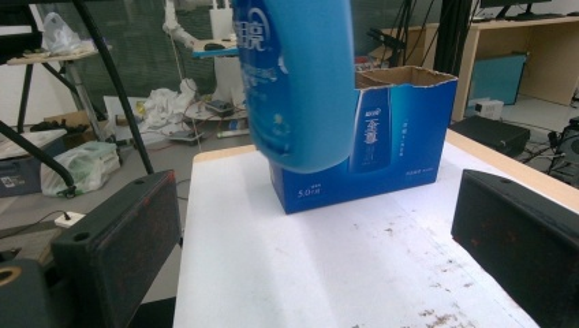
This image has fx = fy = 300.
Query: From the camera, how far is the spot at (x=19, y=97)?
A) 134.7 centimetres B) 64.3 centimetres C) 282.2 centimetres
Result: C) 282.2 centimetres
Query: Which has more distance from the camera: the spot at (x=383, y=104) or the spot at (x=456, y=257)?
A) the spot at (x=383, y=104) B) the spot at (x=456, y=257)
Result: A) the spot at (x=383, y=104)
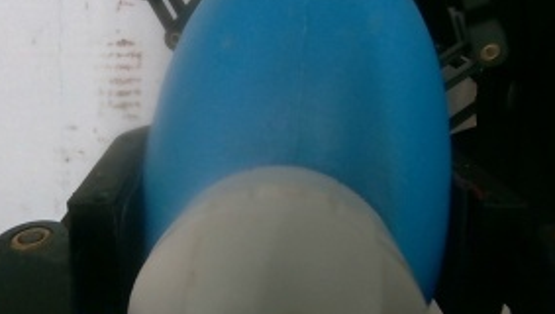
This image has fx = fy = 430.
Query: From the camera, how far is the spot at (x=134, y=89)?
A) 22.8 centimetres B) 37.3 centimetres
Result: B) 37.3 centimetres
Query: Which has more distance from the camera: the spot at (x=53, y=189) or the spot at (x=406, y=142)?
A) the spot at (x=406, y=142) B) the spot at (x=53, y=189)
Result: B) the spot at (x=53, y=189)
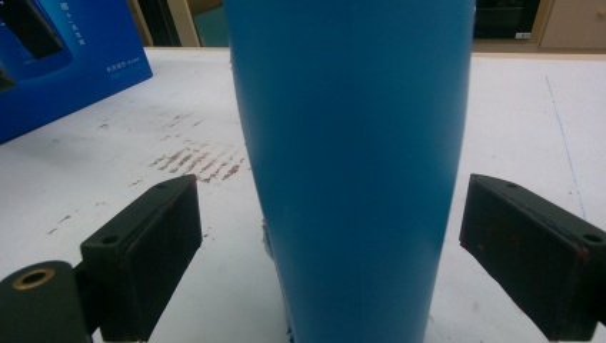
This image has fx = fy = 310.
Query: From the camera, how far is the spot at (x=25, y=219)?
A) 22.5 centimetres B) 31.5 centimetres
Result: A) 22.5 centimetres
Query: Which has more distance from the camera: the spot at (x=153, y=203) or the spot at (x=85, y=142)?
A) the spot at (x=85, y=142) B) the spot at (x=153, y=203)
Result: A) the spot at (x=85, y=142)
